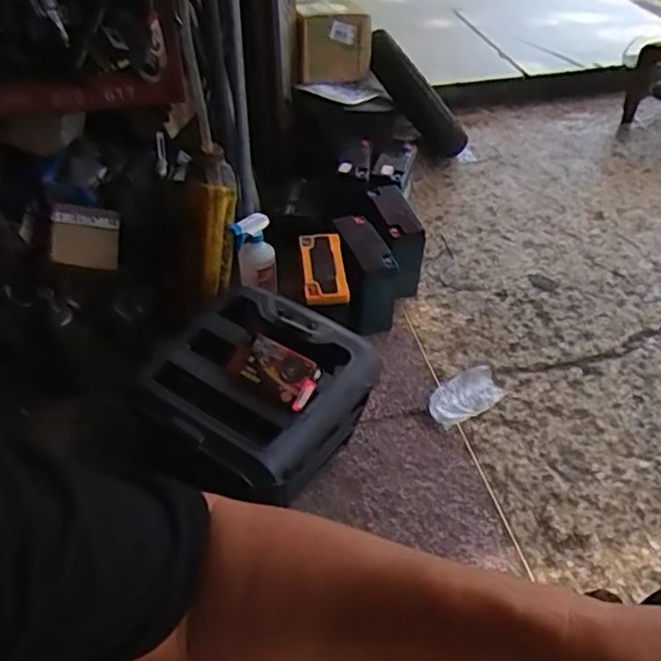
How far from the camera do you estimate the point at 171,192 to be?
1.266 metres

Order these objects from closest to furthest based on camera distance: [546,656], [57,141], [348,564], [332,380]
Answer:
[546,656] → [348,564] → [332,380] → [57,141]

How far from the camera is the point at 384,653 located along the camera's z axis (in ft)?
0.949

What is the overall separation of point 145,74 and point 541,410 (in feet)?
2.960

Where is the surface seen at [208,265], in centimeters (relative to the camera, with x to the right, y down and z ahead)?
(-21.7, -11.7, 112.4)

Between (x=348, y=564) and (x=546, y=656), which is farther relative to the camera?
(x=348, y=564)

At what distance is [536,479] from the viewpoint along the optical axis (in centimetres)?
101.8

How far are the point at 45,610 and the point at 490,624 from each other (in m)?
0.186

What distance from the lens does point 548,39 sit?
88.57 inches

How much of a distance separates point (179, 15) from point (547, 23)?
168.0 centimetres

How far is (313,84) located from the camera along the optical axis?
4.844ft

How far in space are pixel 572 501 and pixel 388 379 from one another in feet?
1.205

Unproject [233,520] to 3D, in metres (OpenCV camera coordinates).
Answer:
(-0.053, 0.103, 0.342)

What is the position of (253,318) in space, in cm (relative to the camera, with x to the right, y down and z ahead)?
(-12.3, -1.9, 101.3)

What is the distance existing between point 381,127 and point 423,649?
4.604ft

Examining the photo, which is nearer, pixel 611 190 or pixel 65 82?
pixel 65 82

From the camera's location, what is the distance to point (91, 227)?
1.219 meters

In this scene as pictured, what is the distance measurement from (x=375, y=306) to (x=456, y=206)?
1.658 feet

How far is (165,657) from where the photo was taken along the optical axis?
34.2 cm

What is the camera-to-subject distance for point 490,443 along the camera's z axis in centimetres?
106.3

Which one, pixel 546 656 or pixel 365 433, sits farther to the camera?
pixel 365 433

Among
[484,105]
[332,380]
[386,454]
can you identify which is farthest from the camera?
[484,105]

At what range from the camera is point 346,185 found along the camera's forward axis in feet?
4.467
